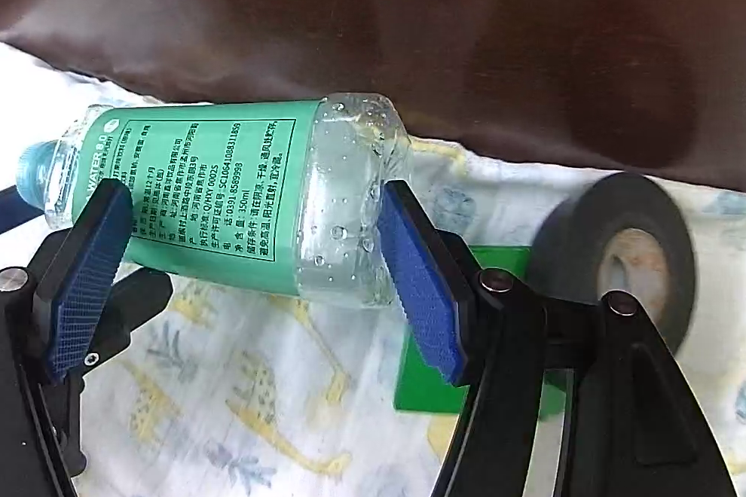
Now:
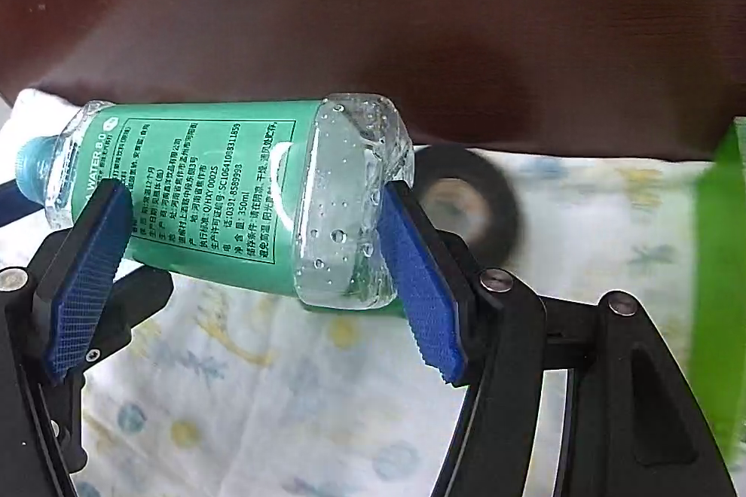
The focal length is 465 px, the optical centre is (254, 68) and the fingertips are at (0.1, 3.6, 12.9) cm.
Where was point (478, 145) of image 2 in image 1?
[650, 172]
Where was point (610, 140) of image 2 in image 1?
out of view
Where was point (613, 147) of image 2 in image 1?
out of view
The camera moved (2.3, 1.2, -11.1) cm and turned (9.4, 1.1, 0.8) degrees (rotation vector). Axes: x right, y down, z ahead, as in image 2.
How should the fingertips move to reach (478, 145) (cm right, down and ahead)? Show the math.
Same point in image 1: (650, 172)
Lens distortion: too large to triangulate
Estimated depth ≈ 22.2 cm
Right of the camera ≈ 11.8 cm
Down from the camera ≈ 4.1 cm
From the fingertips = (right, down, depth) - fingertips = (11.8, 4.1, 22.2) - (0.1, 3.6, 12.9) = (11.7, 0.5, 9.3) cm
Between the fingers? no
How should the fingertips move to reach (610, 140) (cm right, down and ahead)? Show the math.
Same point in image 1: out of view, so can't triangulate
Estimated depth ≈ 18.0 cm
Right of the camera ≈ 17.8 cm
Down from the camera ≈ 3.6 cm
From the fingertips = (right, down, depth) - fingertips = (17.8, 3.6, 18.0) - (0.1, 3.6, 12.9) = (17.7, 0.0, 5.1) cm
Between the fingers? no
